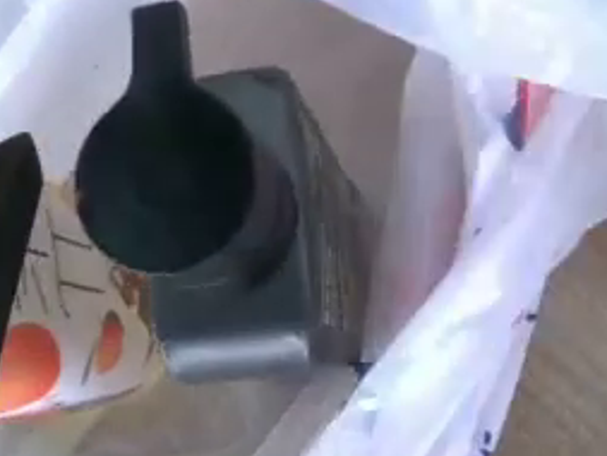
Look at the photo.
Between pixel column 243, row 236 and pixel column 565, row 315, the greater distance from the camera belongs to pixel column 565, row 315.
Looking through the camera, pixel column 293, row 349 is about 156 mm away.
From where the picture was taken, pixel column 154, row 32 is about 143 mm away.
The segment joining pixel column 243, row 236 and pixel column 207, row 430 has a length of 118 mm.
Pixel column 207, row 430 appears at a camera distance of 239 mm.
From the viewpoint of this photo, pixel column 214, row 198 is 138 mm away.
The distance between the camera and pixel column 77, row 82 comes out to 269 mm.
